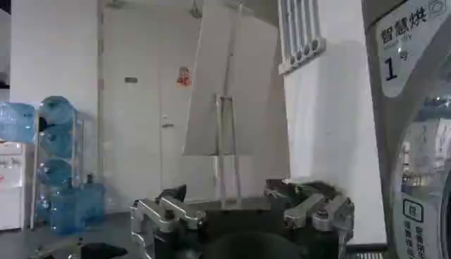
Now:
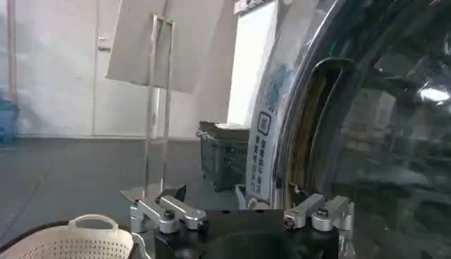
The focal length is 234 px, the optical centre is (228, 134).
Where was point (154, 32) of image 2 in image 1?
[219, 108]
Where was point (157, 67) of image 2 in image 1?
[224, 137]
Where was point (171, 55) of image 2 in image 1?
[235, 124]
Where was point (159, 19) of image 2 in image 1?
[221, 97]
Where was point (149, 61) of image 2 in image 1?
[218, 133]
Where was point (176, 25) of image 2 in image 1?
[235, 99]
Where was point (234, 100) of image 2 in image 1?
[295, 152]
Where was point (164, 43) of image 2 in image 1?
[228, 115]
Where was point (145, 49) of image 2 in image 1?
[213, 124]
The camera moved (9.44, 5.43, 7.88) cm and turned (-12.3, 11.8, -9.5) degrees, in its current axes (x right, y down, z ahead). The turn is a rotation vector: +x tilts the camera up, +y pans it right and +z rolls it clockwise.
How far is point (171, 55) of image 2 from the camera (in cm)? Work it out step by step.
Same point in image 1: (235, 124)
Lens distortion: small
With the camera's turn undone = (235, 124) rotated by (12.3, -11.8, 9.5) degrees = (192, 69)
Shift in x = 192 − 171 = 21 px
Pixels from centre = 192 − 228 = -36 px
Depth = (focal length × move right − pixels from centre × move ahead) / shift = (234 × 9.44 − (-36) × 7.88) / 21 = (2208.96 − (-283.68)) / 21 = 2492.64 / 21 = 118.7 cm
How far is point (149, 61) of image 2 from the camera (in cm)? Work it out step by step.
Same point in image 1: (218, 133)
Lens distortion: small
With the camera's turn undone = (218, 133) rotated by (12.3, -11.8, 9.5) degrees = (172, 75)
Shift in x = 172 − 149 = 23 px
Pixels from centre = 172 − 228 = -56 px
Depth = (focal length × move right − pixels from centre × move ahead) / shift = (234 × 9.44 − (-56) × 7.88) / 23 = (2208.96 − (-441.28)) / 23 = 2650.24 / 23 = 115.2 cm
